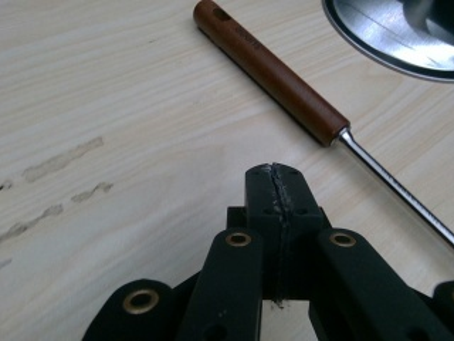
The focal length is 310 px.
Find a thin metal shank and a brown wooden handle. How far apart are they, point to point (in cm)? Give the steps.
Thin metal shank: at (345, 137), depth ≈ 16.6 cm
Brown wooden handle: at (291, 91), depth ≈ 17.1 cm
Difference across the image ≈ 3.8 cm
Depth difference = 17.1 - 16.6 = 0.5 cm
Straight-line distance = √(difference across the image² + depth difference²) = √(3.8² + 0.5²) = 3.8 cm
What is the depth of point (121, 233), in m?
0.138
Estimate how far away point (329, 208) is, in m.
0.154
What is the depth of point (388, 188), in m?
0.159
